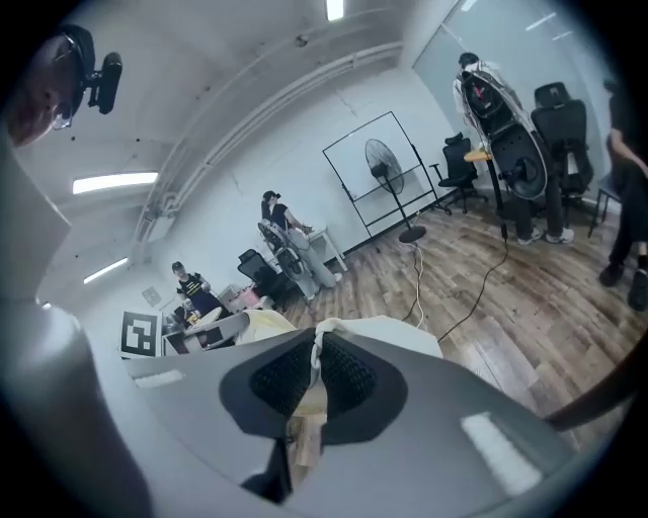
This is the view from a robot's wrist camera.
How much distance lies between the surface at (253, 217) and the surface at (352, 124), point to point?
They're about 236.2 cm apart.

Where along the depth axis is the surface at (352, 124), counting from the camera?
I'd estimate 202.2 cm.

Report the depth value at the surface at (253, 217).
270.2 cm from the camera.

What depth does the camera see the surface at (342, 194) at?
About 244.7 cm from the camera.

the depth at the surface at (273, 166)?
The camera is 236.4 cm from the surface at (273, 166).

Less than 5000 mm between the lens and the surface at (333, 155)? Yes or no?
yes

